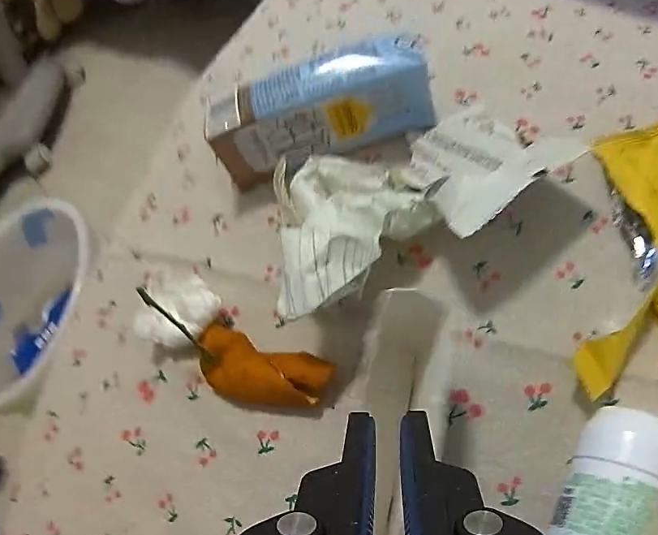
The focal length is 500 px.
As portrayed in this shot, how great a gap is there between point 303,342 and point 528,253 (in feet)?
0.364

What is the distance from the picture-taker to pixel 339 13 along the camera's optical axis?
0.362 m

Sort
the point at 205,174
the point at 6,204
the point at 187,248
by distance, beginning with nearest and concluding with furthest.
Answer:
1. the point at 187,248
2. the point at 205,174
3. the point at 6,204

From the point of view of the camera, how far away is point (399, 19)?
1.095 ft

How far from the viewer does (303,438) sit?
204 mm

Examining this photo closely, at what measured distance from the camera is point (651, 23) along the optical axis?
264 mm

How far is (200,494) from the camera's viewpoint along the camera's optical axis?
20.5 centimetres

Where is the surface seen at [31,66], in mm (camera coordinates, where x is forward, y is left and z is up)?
(1072, 794, 530)

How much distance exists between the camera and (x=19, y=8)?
1259 millimetres

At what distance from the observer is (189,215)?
11.68 inches

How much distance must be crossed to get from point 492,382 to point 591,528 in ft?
0.261

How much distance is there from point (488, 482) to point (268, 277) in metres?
0.143

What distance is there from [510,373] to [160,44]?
1.209m

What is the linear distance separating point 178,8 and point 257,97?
1.205 m

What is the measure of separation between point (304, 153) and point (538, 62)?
0.156 m

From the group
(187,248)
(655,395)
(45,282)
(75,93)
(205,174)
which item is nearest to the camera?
(655,395)

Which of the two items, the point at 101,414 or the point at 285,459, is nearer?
the point at 285,459

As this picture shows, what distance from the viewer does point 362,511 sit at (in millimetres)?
81

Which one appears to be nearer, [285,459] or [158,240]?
[285,459]

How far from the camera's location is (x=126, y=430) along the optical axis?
234mm

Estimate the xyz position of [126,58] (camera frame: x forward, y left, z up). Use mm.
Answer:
(1136, 529, 536)

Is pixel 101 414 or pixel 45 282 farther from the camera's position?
pixel 45 282

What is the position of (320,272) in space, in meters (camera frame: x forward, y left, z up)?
(0.187, 0.003, -0.002)
